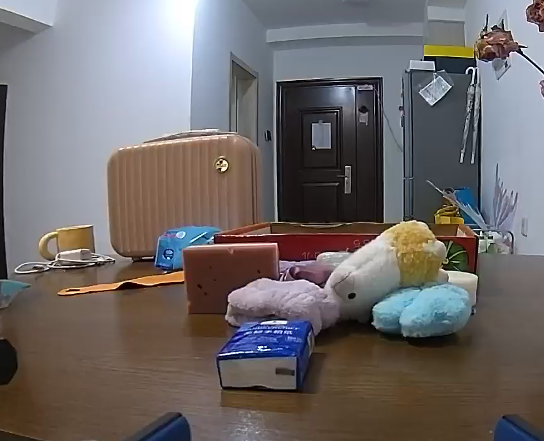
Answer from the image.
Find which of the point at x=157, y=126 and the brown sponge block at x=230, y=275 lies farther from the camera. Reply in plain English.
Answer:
The point at x=157, y=126, it's more distant.
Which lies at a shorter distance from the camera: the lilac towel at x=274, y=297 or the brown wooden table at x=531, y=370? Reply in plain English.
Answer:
That's the brown wooden table.
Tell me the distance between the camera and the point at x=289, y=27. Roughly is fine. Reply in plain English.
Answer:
Maybe 488 cm.
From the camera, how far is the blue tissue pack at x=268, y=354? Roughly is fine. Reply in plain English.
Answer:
The depth is 28 cm.
